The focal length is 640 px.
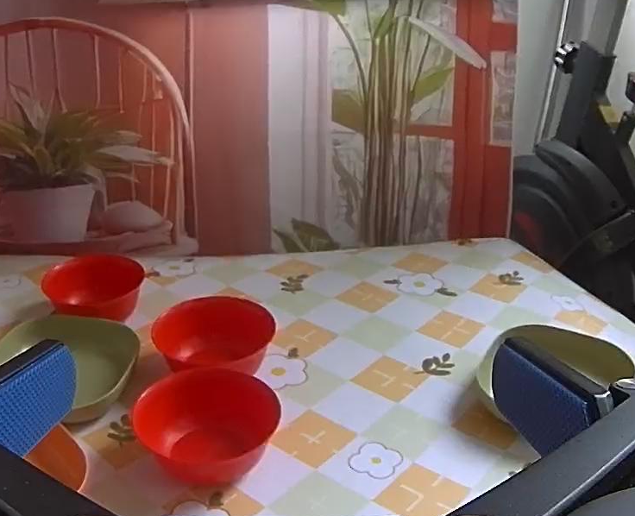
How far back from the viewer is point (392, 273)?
82.8cm

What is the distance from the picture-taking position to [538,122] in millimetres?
1173

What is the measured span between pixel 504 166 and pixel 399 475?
0.664m

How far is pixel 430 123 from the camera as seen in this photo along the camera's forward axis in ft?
3.233

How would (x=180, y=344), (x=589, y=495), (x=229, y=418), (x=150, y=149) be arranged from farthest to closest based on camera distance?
1. (x=150, y=149)
2. (x=180, y=344)
3. (x=229, y=418)
4. (x=589, y=495)

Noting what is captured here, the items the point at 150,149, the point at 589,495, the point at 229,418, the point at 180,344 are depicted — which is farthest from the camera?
the point at 150,149

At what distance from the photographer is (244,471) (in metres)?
0.493

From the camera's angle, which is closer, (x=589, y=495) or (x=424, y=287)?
(x=589, y=495)

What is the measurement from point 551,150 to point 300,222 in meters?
0.454

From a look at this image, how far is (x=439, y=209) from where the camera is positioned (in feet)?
3.440

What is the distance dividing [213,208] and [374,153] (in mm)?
263

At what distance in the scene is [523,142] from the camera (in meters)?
1.175

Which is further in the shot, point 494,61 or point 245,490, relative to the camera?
point 494,61

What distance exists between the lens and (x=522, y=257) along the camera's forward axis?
86.3 centimetres

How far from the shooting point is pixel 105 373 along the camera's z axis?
1.940 ft

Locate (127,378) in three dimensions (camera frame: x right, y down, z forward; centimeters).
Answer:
(-17.5, 11.5, 57.9)

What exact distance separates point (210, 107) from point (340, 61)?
20.2 centimetres

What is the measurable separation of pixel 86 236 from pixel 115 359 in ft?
1.259

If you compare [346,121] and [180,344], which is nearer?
[180,344]

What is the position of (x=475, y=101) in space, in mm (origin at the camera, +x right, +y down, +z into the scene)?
(253, -244, 985)

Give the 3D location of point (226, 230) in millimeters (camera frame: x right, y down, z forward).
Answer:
(-141, -41, 996)

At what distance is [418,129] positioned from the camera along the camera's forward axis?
0.987 m

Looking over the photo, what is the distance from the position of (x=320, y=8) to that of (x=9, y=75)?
451 millimetres
